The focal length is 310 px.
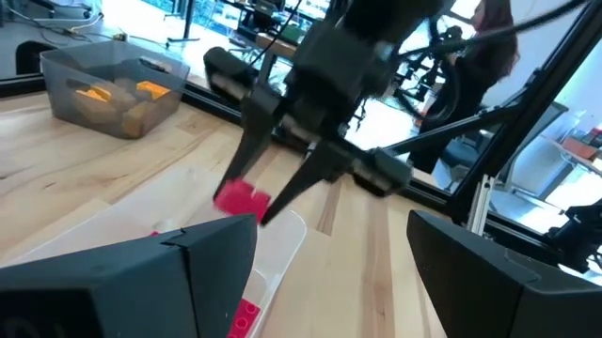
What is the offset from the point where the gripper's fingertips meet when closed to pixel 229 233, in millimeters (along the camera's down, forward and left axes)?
(-2, -26, 30)

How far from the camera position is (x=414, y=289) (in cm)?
39.1

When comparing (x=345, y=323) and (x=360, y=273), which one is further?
(x=360, y=273)

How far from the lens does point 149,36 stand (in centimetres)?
352.1

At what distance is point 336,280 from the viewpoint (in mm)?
357

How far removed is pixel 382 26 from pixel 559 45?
1.428ft

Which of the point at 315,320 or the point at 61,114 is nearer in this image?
the point at 315,320

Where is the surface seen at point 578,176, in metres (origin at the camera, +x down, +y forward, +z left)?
(0.058, 3.350, -3.046)

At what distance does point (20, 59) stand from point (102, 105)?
238mm

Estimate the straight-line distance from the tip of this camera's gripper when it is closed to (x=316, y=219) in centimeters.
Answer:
33.9

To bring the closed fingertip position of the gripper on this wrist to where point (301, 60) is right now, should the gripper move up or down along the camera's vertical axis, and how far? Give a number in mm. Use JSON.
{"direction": "up", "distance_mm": 91}

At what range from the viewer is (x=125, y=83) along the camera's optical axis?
561 mm

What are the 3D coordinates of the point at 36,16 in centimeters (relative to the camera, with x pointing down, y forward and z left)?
(-158.2, 306.9, 272.2)

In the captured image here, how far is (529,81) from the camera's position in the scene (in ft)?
1.621

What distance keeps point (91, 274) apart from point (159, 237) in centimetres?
2.7

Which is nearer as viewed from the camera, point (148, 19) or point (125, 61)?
point (125, 61)

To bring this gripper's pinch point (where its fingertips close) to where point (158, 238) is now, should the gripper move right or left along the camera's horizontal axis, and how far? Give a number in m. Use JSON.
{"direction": "left", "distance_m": 0.044}

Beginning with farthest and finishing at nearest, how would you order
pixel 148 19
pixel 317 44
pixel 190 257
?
pixel 148 19 > pixel 317 44 > pixel 190 257

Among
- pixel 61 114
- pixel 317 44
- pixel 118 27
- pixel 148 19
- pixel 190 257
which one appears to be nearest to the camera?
pixel 190 257

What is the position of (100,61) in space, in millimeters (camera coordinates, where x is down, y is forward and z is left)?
(-187, 510, 345)

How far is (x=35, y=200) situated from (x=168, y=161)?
159 millimetres

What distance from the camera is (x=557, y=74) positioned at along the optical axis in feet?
1.547

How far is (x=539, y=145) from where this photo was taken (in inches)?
135.95

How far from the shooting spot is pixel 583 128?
3269mm

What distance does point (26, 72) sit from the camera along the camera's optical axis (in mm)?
509

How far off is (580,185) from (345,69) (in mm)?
4343

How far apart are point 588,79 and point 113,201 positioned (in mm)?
4433
